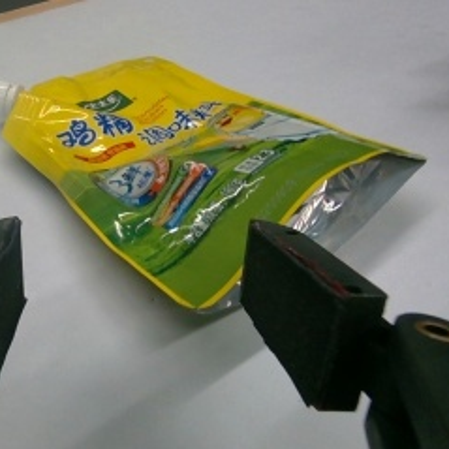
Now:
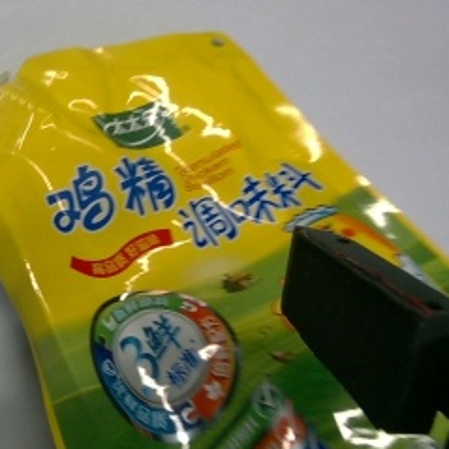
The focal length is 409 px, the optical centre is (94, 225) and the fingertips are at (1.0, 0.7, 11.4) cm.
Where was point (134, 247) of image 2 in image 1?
[111, 150]
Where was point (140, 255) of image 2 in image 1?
[115, 153]
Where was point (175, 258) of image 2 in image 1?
[138, 151]
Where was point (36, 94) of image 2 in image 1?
[41, 95]
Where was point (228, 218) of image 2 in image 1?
[168, 131]
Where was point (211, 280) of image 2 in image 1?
[159, 152]
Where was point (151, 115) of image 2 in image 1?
[112, 98]
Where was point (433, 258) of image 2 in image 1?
[298, 117]
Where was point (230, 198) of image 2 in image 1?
[168, 122]
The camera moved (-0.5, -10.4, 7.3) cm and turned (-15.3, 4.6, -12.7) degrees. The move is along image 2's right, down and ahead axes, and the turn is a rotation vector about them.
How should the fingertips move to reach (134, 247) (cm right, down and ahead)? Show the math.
Same point in image 1: (111, 150)
Lens distortion: small
With the camera's turn undone = (111, 150) rotated by (15.3, -4.6, 12.7) degrees = (109, 32)
Disparity in y = 32 - 247 = -215 px
Pixels from centre = 32 - 225 = -193 px
Depth = (focal length × move down - pixels from centre × move ahead) / disparity = (409 × (-10.4) - (-193) × 7.3) / (-215) = (-4253.6 - (-1408.9)) / (-215) = -2844.7 / (-215) = 13.2 cm
Right of the camera = (x - centre x) × depth / focal length = (134 - 94) × 13.2 / 409 = 1.3 cm
Down from the camera = (y - centre y) × depth / focal length = (247 - 225) × 13.2 / 409 = 0.7 cm
From the fingertips = (right, down, depth) - fingertips = (1.3, 0.7, 13.2) - (1.0, 0.7, 11.4) = (0.3, 0.0, 1.8) cm
Would closing now pinch that exact spot? no
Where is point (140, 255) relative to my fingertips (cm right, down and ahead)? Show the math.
Same point in image 1: (115, 153)
Lens distortion: small
With the camera's turn undone = (115, 153) rotated by (15.3, -4.6, 12.7) degrees = (112, 37)
Disparity in y = 37 - 255 = -218 px
Pixels from centre = 37 - 225 = -188 px
Depth = (focal length × move down - pixels from centre × move ahead) / disparity = (409 × (-10.4) - (-188) × 7.3) / (-218) = (-4253.6 - (-1372.4)) / (-218) = -2881.2 / (-218) = 13.2 cm
Right of the camera = (x - centre x) × depth / focal length = (140 - 94) × 13.2 / 409 = 1.5 cm
Down from the camera = (y - centre y) × depth / focal length = (255 - 225) × 13.2 / 409 = 1.0 cm
From the fingertips = (right, down, depth) - fingertips = (1.5, 1.0, 13.2) - (1.0, 0.7, 11.4) = (0.5, 0.3, 1.8) cm
Would closing now pinch that exact spot? no
